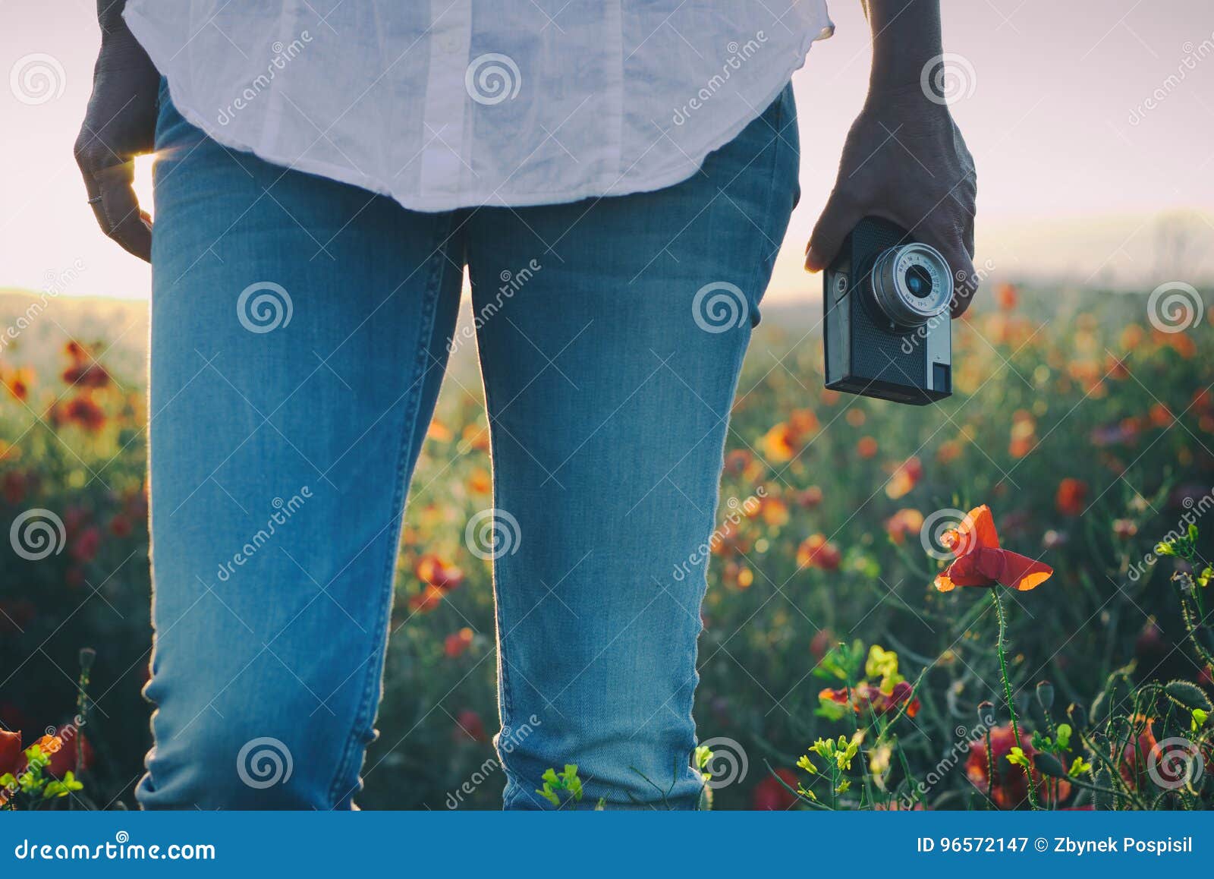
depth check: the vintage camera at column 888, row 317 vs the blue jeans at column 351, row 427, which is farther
the vintage camera
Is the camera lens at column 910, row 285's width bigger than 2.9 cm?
yep
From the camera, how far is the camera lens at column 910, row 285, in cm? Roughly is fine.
90 cm
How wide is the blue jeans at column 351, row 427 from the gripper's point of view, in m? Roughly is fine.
0.43 m
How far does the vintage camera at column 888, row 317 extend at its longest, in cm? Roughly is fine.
11 cm
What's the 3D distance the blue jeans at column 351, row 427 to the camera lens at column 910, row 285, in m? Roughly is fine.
0.33 m
